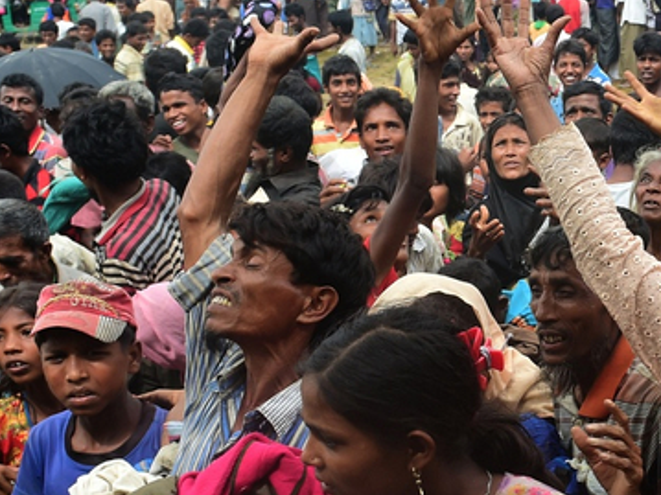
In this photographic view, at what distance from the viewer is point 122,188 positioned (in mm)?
4813

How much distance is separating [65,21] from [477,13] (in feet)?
47.6

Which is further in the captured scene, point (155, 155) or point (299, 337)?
point (155, 155)

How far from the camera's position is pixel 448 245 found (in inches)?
221

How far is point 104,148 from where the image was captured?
4.68 meters

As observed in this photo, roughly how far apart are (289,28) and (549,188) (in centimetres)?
1260

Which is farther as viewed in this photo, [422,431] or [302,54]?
[302,54]

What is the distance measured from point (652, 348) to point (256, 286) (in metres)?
0.85

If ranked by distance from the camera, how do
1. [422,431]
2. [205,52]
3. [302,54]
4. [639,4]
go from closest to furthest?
[422,431], [302,54], [205,52], [639,4]

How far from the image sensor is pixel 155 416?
3379 millimetres

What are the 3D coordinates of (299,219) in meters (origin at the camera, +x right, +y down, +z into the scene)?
(-0.07, -0.06, 2.79)

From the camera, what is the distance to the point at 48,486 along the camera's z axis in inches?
125

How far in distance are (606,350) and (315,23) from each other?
18345 mm

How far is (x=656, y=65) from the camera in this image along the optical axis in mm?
8688

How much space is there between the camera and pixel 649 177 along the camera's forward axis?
443cm

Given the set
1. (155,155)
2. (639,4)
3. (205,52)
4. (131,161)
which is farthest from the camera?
(639,4)

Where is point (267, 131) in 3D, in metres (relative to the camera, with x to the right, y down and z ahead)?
(-0.27, -0.50, 5.50)

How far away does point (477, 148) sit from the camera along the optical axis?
7.36m

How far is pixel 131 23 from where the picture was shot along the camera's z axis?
511 inches

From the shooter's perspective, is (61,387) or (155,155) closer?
(61,387)

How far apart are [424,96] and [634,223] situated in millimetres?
944

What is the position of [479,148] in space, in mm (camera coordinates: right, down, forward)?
(824, -550, 6901)

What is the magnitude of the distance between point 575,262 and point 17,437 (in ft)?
5.49
